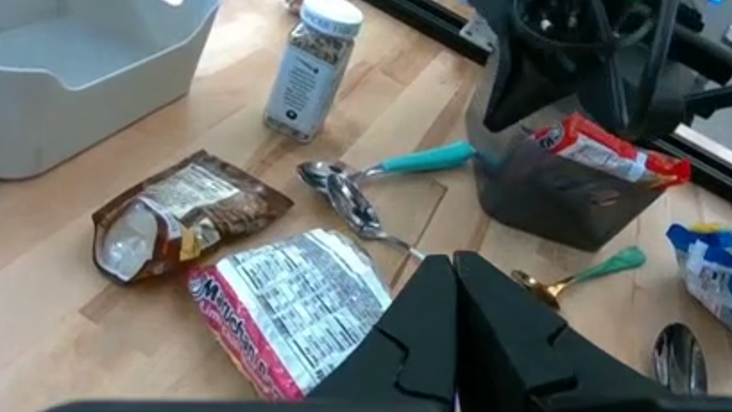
From where this photo was taken, how far away is the smooth white plastic bin at (15, 36)? [centimeters] Answer: 42.9 cm
At what distance from the camera does pixel (263, 348) appear? [centimeters] Answer: 26.9 cm
From the camera, how far is pixel (17, 122)? [centimeters] Answer: 30.8 cm
Farther one, pixel (76, 296) or pixel (233, 9)? Answer: Pixel (233, 9)
Range to pixel (394, 206)? [centimeters] Answer: 44.6 cm
